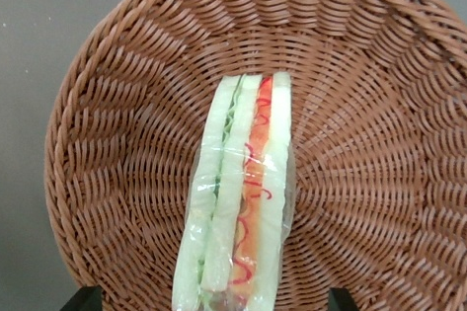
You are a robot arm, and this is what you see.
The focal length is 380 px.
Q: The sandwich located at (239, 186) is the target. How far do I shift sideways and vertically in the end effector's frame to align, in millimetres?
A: It's 9 millimetres right and 38 millimetres up.
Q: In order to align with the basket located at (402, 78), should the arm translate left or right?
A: For the basket located at (402, 78), it's right.
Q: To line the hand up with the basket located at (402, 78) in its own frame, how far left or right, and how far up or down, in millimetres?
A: Go 115 millimetres right and 97 millimetres up.
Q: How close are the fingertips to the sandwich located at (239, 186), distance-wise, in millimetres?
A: 58 millimetres.
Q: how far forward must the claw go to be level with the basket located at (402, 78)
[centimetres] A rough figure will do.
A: The basket located at (402, 78) is 10 centimetres ahead.
